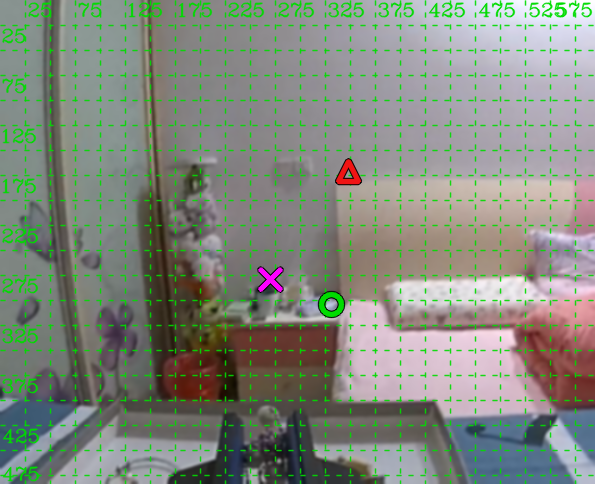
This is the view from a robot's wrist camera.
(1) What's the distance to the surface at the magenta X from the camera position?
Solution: About 2.36 meters.
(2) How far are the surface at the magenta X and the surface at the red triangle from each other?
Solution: About 0.63 meters.
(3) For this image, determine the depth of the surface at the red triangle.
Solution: About 2.29 meters.
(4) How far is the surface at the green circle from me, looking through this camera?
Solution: About 2.13 meters.
